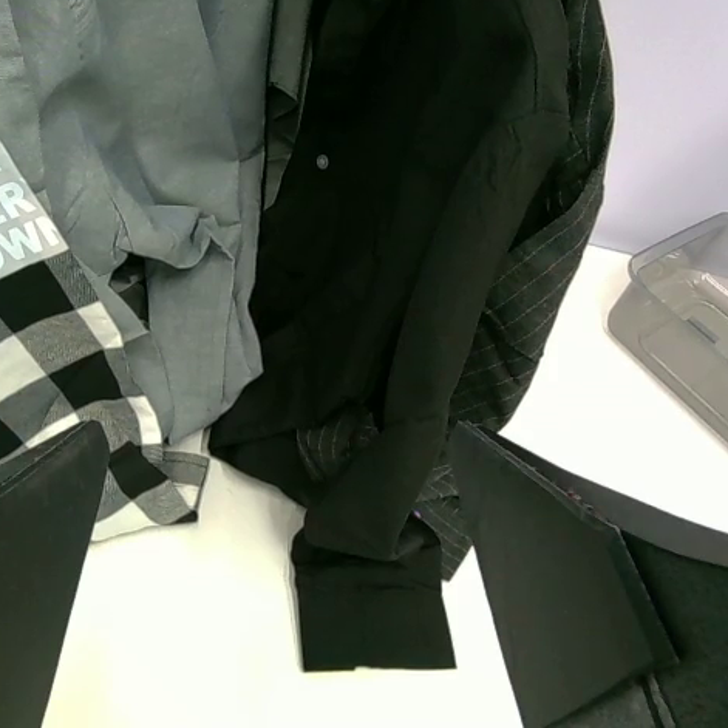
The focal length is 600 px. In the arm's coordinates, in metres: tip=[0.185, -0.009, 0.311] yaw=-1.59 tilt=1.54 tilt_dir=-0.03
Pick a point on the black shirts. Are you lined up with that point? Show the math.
Black shirts: at (408, 218)
Where the gripper would land if lowered vertically: (171, 684)
Gap right in the image ≈ 0.084 m
Gap up in the image ≈ 0.192 m
Image right, in the arm's axes = (cos(yaw), sin(yaw)) = (cos(-1.59), sin(-1.59)) = (-0.019, -1.000)
Image up, in the arm's axes = (-sin(yaw), cos(yaw)) = (1.000, -0.019)
Move = gap right × image right + gap up × image up = 0.084 × (-0.019, -1.000) + 0.192 × (1.000, -0.019) = (0.190, -0.088) m
Target = tip + move = (0.185, -0.009) + (0.190, -0.088) = (0.375, -0.097) m
Length of the move = √(0.190² + (-0.088)²) = 0.209 m
Lined up (within 0.02 m)? 0.209 ≥ 0.02, so no
